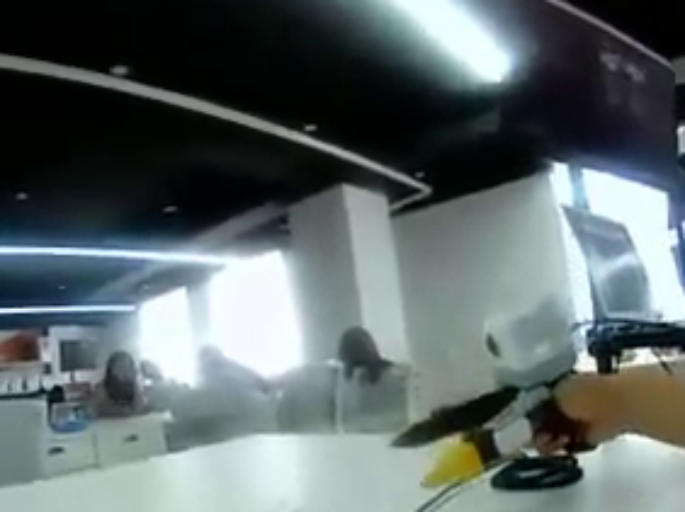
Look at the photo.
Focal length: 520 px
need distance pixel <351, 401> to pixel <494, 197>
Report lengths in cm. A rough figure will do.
297 cm
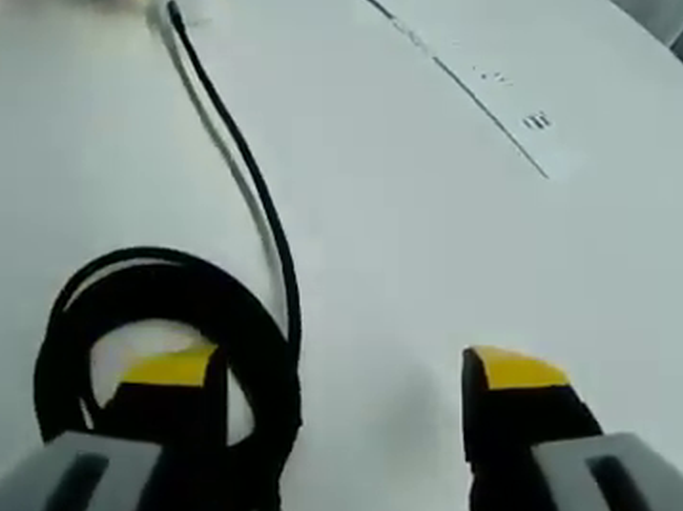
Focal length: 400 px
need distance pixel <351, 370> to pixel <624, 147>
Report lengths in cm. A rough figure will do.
28 cm
